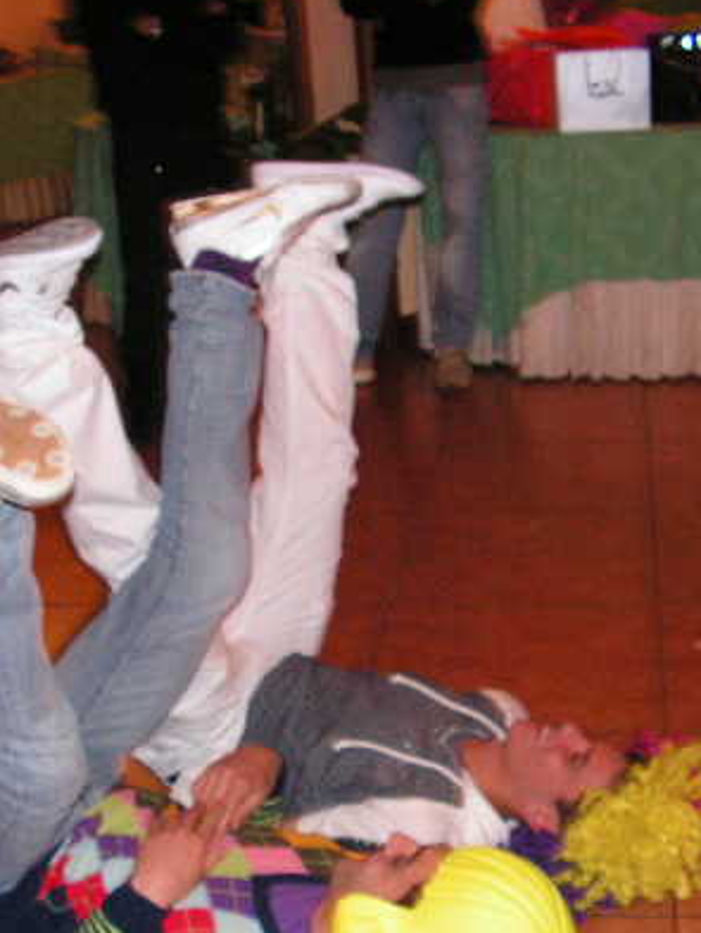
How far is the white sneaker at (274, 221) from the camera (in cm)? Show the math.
Edge pixels: (169, 232), (356, 197)
Physical size across the line of sight ≈ 24.3 cm
Apparent size = √((356 − 169)² + (232 − 197)²) = 190 px
Focal length ≈ 1580 px
Depth = focal length × physical size ÷ apparent size = 1580 × 24.3 ÷ 190 = 202.1 cm
